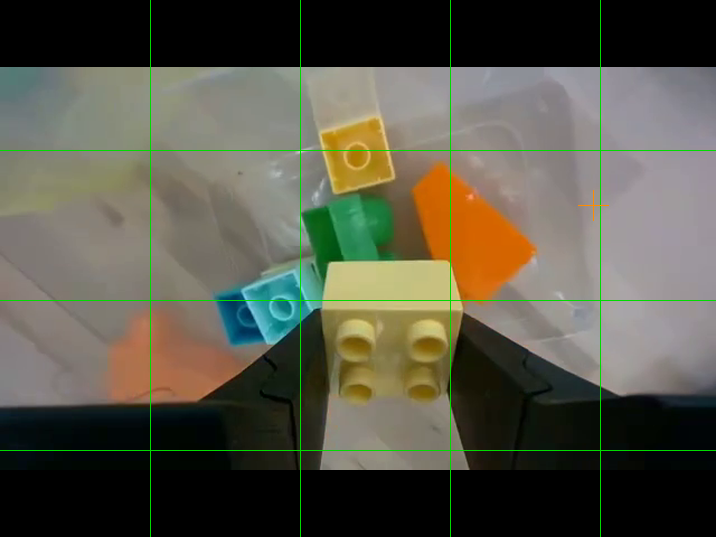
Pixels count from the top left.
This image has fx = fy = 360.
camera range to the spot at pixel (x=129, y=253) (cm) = 23.6
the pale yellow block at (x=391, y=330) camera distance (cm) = 8.5
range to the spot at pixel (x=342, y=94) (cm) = 19.5
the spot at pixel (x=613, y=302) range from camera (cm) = 20.0
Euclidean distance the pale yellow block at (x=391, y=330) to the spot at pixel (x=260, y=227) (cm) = 15.5
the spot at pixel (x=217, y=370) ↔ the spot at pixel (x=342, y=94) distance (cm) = 18.9
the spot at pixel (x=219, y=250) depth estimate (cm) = 22.6
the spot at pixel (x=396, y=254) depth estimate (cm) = 21.1
